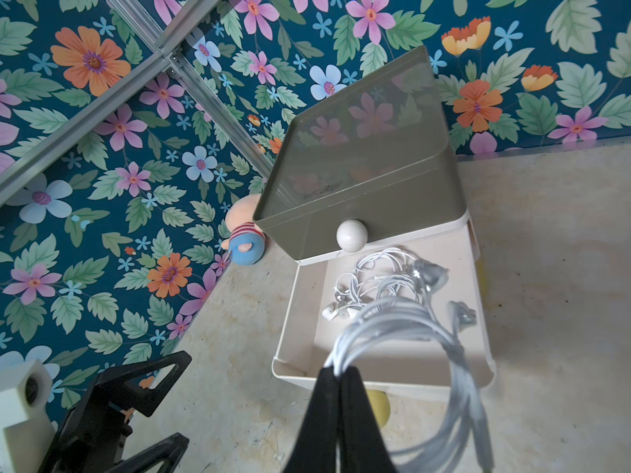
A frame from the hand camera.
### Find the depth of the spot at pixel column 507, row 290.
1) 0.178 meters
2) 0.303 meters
2) 0.303 meters

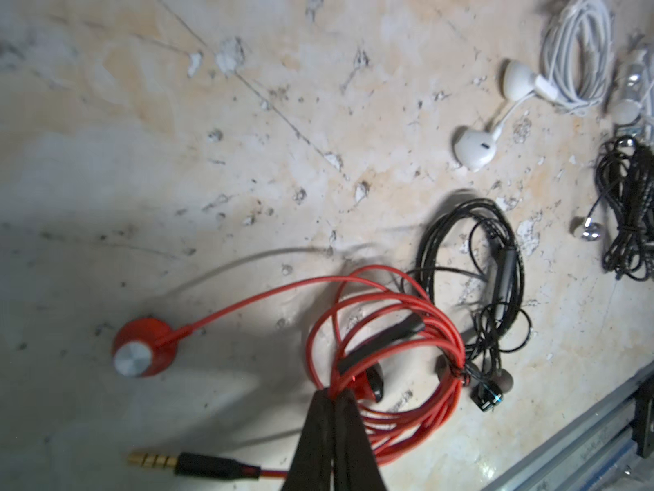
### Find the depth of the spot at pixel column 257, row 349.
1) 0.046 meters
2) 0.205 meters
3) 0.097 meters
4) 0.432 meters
3) 0.097 meters

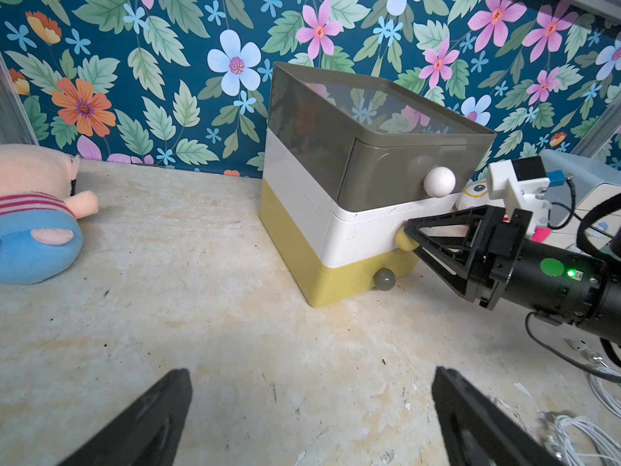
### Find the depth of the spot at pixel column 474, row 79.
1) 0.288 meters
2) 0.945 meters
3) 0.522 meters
3) 0.522 meters

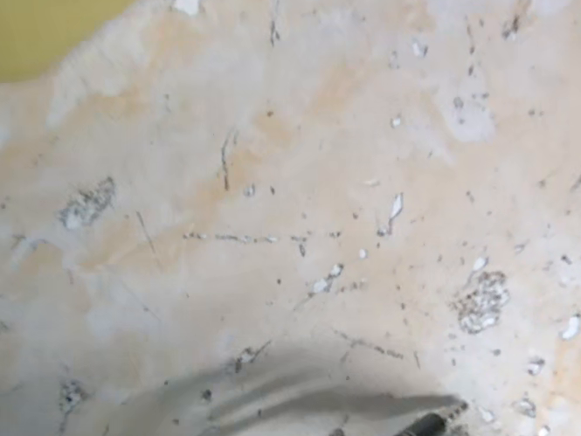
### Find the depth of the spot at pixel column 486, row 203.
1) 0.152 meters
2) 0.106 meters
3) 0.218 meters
1) 0.152 meters

